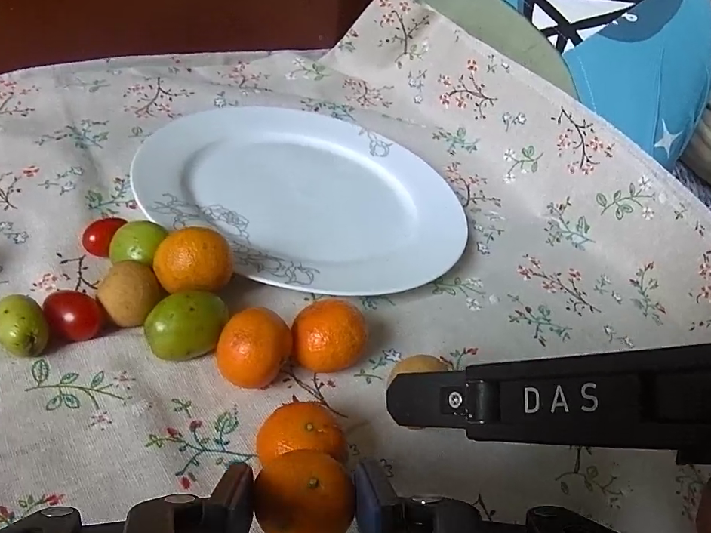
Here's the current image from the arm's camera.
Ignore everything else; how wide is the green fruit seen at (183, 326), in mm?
I'd say 36 mm.
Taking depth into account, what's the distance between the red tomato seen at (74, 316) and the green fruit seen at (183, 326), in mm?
~48 mm
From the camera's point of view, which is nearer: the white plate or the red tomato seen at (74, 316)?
The nearer one is the red tomato.
